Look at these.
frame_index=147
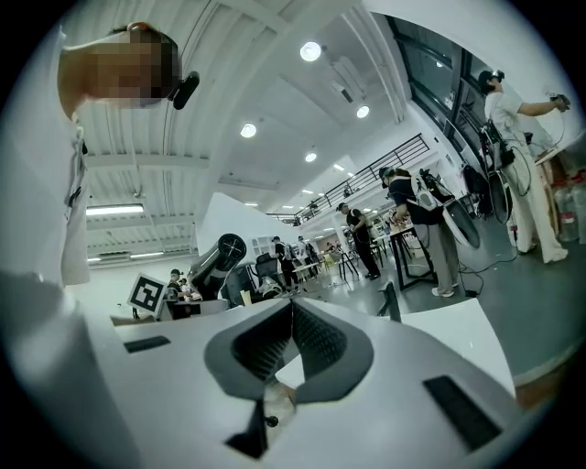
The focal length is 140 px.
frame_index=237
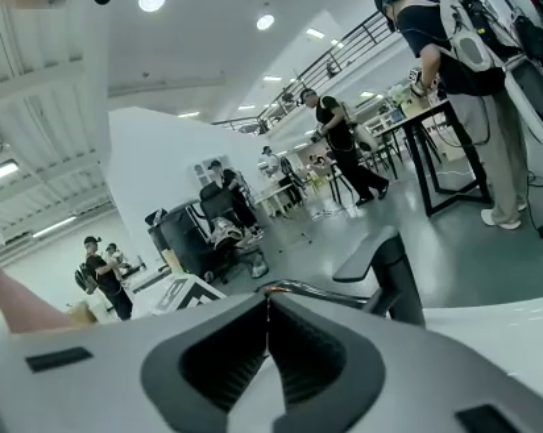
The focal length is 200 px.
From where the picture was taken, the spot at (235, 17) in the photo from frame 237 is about 3.7 m away.
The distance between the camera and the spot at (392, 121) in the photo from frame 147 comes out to 4.3 m.
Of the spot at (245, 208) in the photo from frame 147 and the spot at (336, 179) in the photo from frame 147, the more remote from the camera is the spot at (336, 179) in the photo from frame 147.
